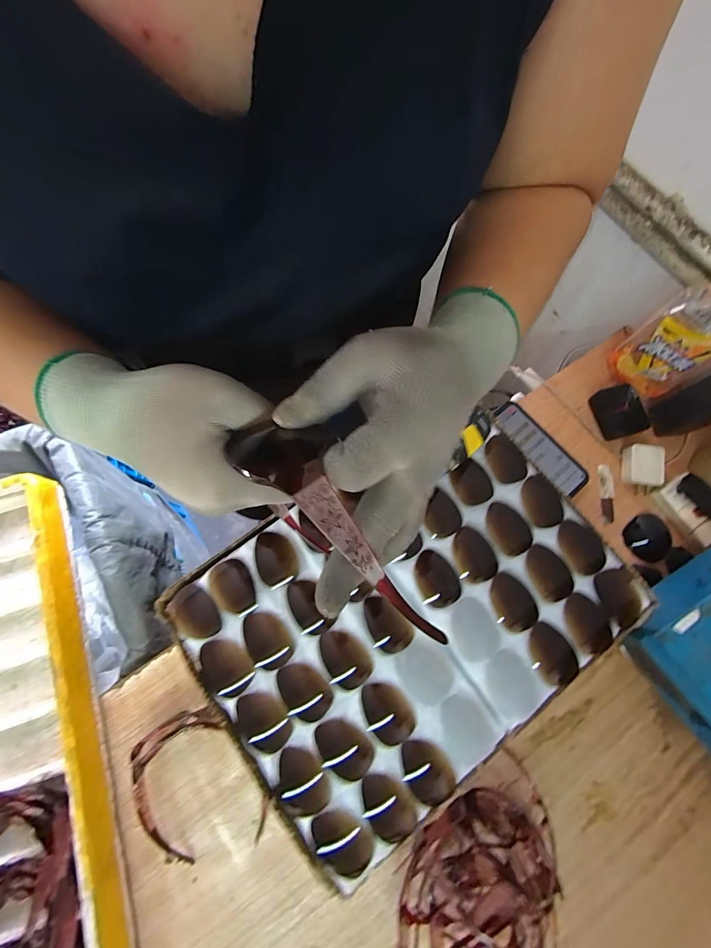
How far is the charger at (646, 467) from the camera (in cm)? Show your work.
Edges: (643, 443), (643, 491)
Physical size: about 6.9 cm
Size in the image = 491 - 443 = 48 px
Focal length: about 360 px
Depth = focal length * physical size / size in the image = 360 * 6.9 / 48 = 51.8 cm
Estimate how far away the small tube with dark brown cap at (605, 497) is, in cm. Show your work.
Edges: (604, 464), (610, 524)
Physical size: about 8.7 cm
Size in the image = sqrt((610 - 604)^2 + (524 - 464)^2) = 60 px
Depth = focal length * physical size / size in the image = 360 * 8.7 / 60 = 52.2 cm
